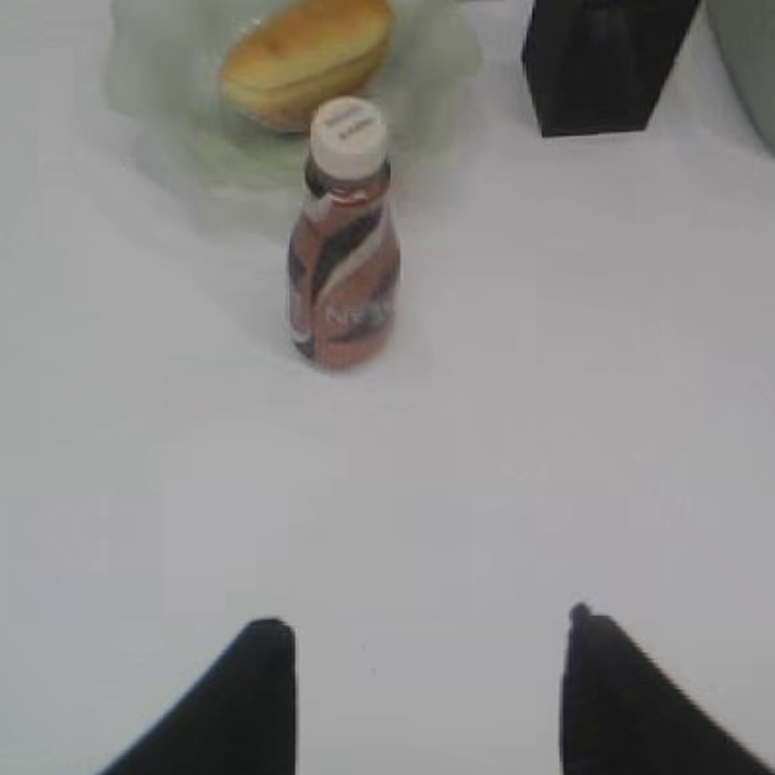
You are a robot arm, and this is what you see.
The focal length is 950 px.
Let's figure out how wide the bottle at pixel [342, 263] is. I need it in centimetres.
5.0 cm.

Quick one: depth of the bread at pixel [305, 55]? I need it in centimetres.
53.6 cm.

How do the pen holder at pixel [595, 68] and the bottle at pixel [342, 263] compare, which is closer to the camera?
The bottle.

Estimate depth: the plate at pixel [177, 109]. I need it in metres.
0.581 m.

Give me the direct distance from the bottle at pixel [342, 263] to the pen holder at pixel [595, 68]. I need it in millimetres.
231 mm.

